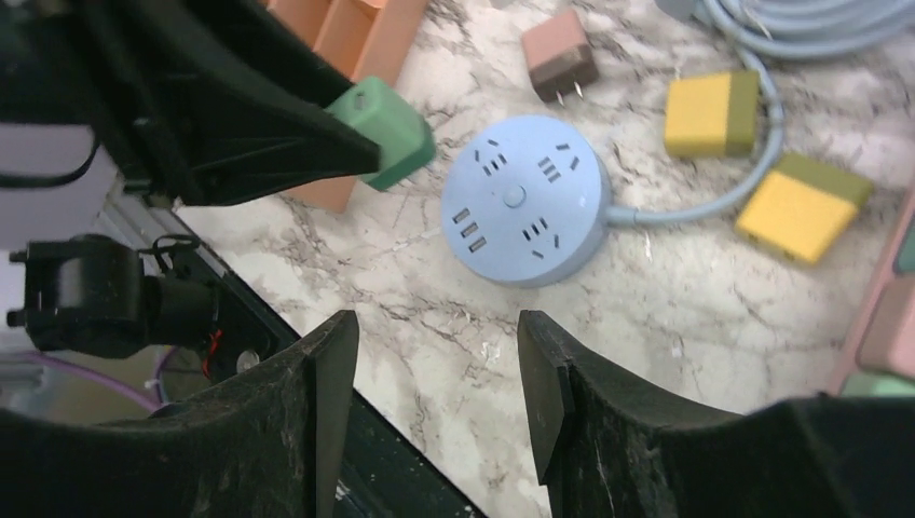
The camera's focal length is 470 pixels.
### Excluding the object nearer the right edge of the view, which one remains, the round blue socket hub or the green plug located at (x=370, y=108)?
The green plug

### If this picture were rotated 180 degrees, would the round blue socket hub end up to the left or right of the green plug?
Left

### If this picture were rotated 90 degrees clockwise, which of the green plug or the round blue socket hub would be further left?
The round blue socket hub

